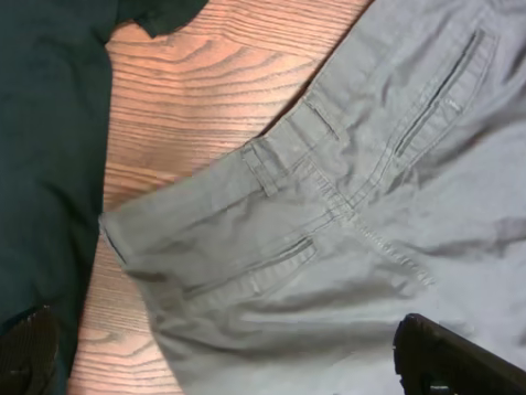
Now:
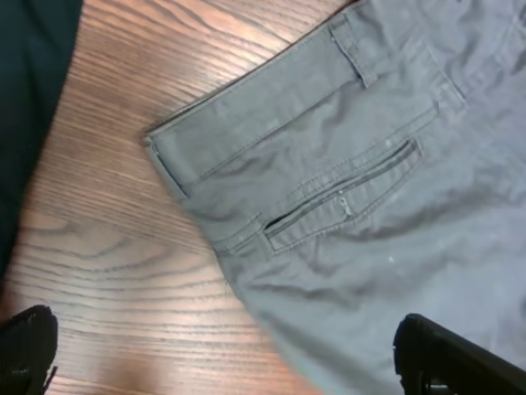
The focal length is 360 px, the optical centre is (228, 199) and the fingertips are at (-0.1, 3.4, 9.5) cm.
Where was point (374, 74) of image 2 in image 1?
[275, 187]
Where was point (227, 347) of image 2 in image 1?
out of view
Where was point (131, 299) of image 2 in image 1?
[161, 385]
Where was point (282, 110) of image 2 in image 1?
[204, 209]
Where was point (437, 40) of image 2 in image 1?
[324, 165]
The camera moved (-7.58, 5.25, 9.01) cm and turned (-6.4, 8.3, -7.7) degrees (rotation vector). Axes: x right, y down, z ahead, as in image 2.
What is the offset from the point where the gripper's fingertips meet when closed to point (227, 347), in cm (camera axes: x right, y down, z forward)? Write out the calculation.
In image 1: out of view, so can't triangulate
Depth by eye ~ 28.5 cm
Right of the camera = (x - centre x) * depth / focal length = (227 - 228) * 28.5 / 360 = -0.1 cm
Down from the camera = (y - centre y) * depth / focal length = (347 - 199) * 28.5 / 360 = 11.7 cm
From the fingertips = (right, down, depth) - fingertips = (-0.1, 11.7, 28.5) - (-0.1, 3.4, 9.5) = (0.0, 8.3, 19.0) cm
If I closed now, would that point be between the fingertips? no
